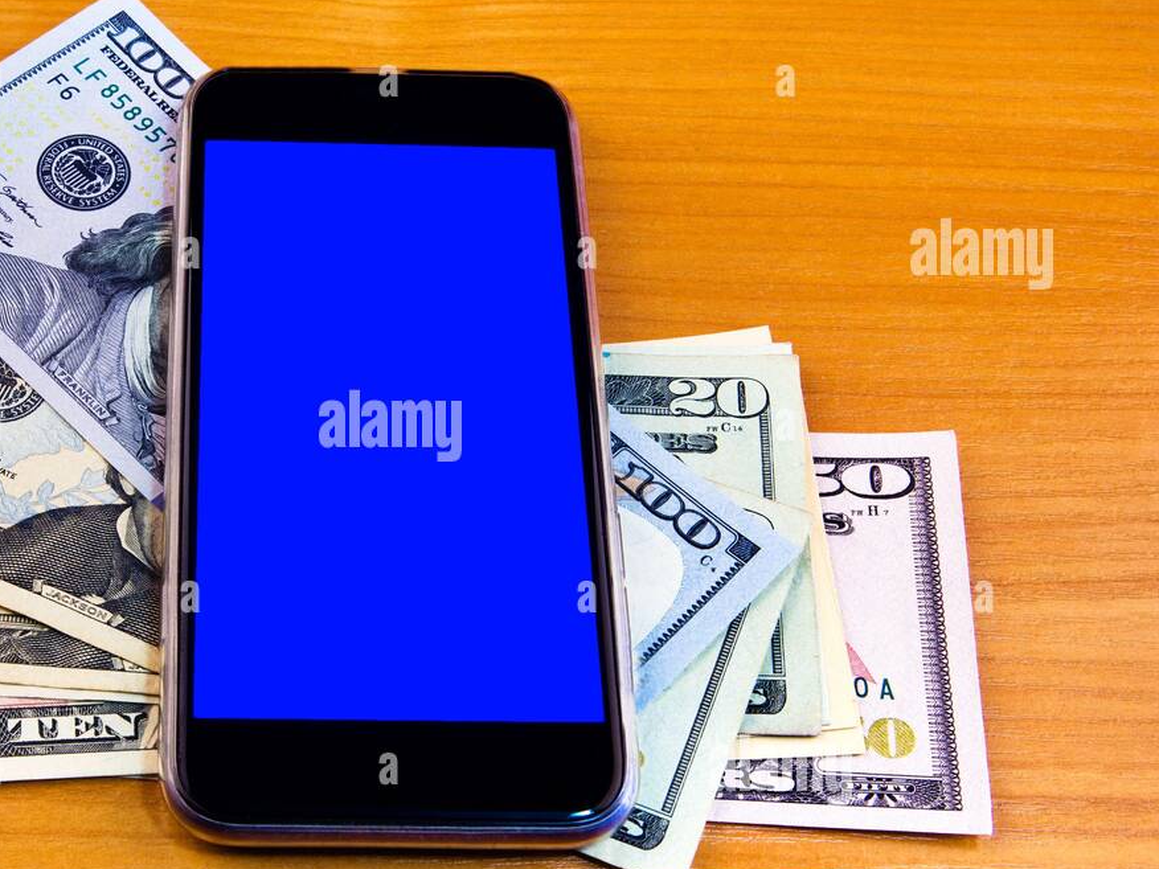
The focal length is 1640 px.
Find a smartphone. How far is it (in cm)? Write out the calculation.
Position in the image: (389, 472)
Endpoints: (368, 74), (409, 837)
Size in pixels = sqrt((409 - 368)^2 + (837 - 74)^2) = 764 px
Physical size: about 12.1 cm
Depth = focal length * physical size / size in pixels = 1640 * 12.1 / 764 = 26.0 cm
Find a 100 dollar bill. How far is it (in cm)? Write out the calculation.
Position in the image: (53, 217)
Endpoints: (27, 48), (143, 492)
Size in pixels = sqrt((143 - 27)^2 + (492 - 48)^2) = 459 px
Physical size: about 8.2 cm
Depth = focal length * physical size / size in pixels = 1640 * 8.2 / 459 = 29.3 cm
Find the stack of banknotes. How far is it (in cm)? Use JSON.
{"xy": [61, 497], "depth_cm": 27.2}
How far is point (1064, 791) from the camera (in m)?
0.262
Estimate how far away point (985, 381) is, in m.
0.294
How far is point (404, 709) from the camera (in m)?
0.246
